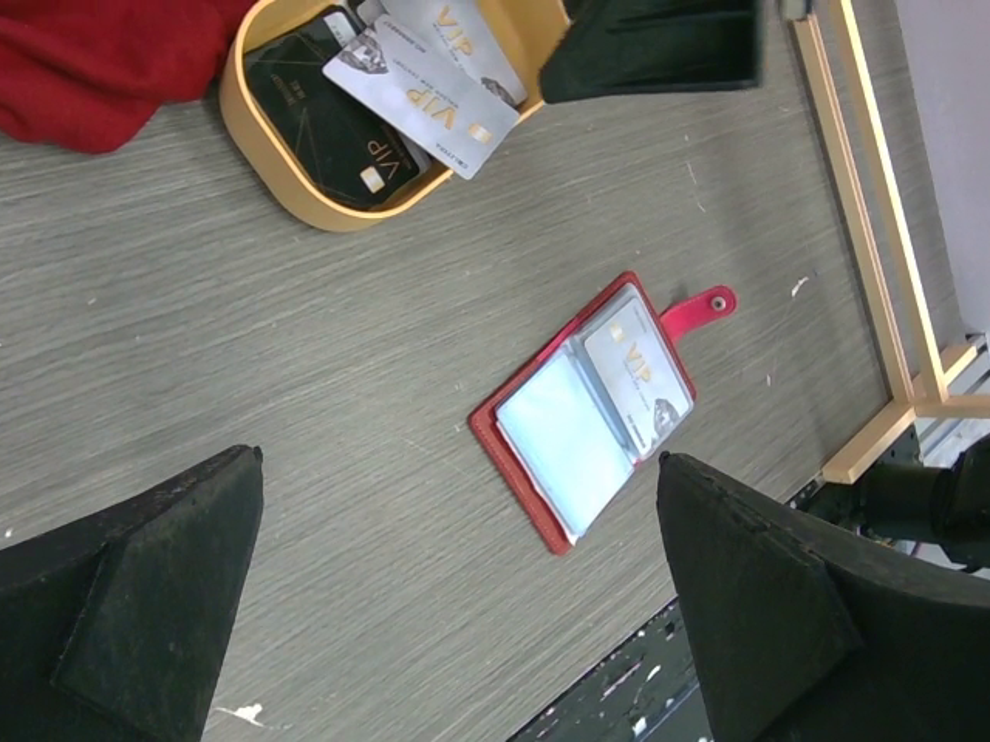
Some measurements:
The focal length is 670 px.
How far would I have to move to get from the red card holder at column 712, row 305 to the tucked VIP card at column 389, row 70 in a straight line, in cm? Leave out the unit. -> 25.6
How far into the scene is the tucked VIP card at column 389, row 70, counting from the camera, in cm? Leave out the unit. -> 32.0
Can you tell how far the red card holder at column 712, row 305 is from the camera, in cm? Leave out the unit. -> 44.4
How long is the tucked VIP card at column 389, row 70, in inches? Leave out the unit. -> 3.3
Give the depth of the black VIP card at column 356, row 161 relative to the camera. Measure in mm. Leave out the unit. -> 318
